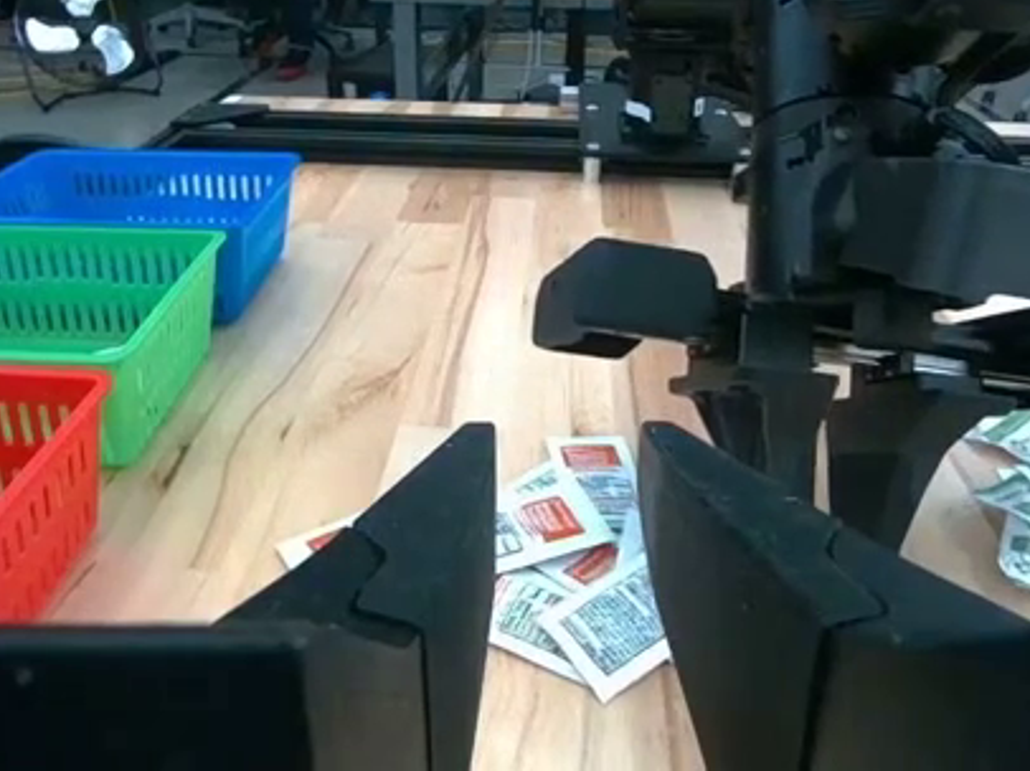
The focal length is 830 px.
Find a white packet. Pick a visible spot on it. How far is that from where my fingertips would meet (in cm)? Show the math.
Where the fingertips would meet: pixel (573, 465), depth ≈ 11.0 cm
White packet: pixel (607, 632), depth ≈ 24.4 cm
Ahead = object depth − fingertip depth = 24.4 − 11.0 = 13.4 cm
Right of the fingertips ≈ 2.3 cm
Down from the fingertips ≈ 7.3 cm
Straight-line distance = √(ahead² + right² + down²) = √(13.4² + 2.3² + 7.3²) = 15.4 cm
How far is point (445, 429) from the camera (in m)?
0.334
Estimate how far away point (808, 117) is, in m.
0.215
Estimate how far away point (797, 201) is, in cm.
21.6
